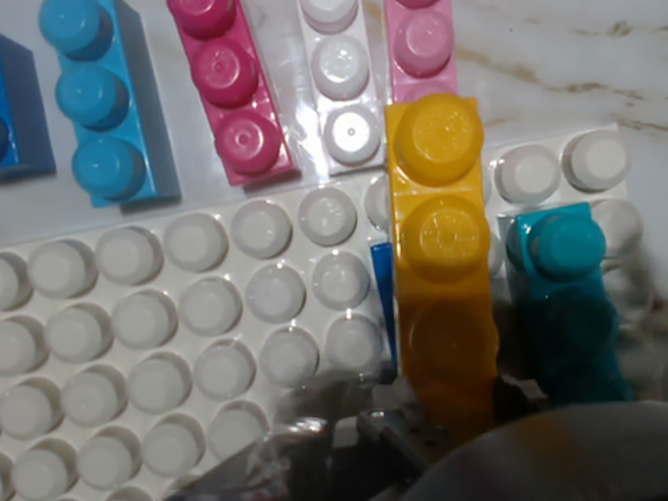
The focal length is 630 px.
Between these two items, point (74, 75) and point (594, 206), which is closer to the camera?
point (74, 75)

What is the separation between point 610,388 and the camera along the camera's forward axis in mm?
262

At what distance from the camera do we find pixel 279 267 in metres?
0.298

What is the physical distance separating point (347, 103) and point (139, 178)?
0.334 feet

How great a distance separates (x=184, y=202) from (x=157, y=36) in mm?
85

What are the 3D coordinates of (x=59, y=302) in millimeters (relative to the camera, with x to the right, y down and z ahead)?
(-132, 25, 306)

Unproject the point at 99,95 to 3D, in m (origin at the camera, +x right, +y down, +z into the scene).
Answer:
(-0.100, -0.066, 0.271)

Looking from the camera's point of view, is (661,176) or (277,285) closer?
(277,285)

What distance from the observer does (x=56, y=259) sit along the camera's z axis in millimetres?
291

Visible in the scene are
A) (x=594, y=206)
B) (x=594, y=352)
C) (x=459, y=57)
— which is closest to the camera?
(x=594, y=352)

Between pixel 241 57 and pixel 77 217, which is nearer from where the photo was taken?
pixel 241 57

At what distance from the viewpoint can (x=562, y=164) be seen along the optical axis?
293 mm

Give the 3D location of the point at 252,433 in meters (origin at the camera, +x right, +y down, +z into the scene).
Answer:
(-0.039, 0.087, 0.300)

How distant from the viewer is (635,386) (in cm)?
29.9

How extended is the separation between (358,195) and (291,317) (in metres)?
0.067

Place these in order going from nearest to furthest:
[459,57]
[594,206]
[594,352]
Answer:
[594,352], [594,206], [459,57]

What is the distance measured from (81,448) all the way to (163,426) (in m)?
0.041

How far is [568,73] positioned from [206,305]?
0.214 m

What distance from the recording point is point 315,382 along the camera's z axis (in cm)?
30.3

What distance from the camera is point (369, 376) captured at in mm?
296

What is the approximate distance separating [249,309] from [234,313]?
0.013 meters

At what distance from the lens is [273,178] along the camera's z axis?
1.073ft

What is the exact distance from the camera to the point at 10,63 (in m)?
0.302
